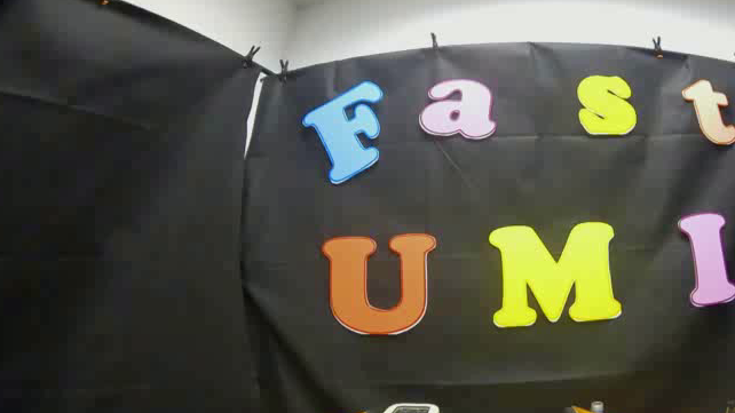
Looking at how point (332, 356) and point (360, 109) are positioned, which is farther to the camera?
point (360, 109)

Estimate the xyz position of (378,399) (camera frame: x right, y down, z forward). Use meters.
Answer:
(-0.002, 0.594, 0.883)

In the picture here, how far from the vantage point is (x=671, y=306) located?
0.68m

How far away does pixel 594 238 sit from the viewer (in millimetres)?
836

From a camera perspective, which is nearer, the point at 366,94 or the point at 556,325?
the point at 556,325

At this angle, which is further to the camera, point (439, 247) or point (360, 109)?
point (360, 109)

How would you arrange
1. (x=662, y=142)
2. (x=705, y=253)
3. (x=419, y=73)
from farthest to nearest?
(x=419, y=73) → (x=662, y=142) → (x=705, y=253)

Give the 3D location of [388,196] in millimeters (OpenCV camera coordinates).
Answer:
(60, -34, 1057)

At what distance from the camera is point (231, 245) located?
1057 mm

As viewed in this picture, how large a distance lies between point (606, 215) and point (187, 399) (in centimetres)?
127.6

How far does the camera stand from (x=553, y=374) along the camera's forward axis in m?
0.76

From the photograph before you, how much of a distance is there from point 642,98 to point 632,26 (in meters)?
0.87

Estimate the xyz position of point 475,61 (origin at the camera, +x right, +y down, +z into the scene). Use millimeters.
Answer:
(328, -578, 1134)

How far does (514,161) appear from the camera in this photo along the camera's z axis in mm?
985

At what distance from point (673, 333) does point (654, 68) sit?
1.06m

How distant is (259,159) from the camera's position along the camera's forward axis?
1211 mm

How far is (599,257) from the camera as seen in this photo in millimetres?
817

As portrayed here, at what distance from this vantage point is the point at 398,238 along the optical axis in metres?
1.00

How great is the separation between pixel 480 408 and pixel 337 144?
0.98 meters

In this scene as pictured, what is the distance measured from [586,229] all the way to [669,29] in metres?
1.50

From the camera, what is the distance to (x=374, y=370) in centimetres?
91.2

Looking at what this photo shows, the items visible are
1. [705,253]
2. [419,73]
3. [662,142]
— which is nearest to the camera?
[705,253]

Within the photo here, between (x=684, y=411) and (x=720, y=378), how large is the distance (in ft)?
0.51
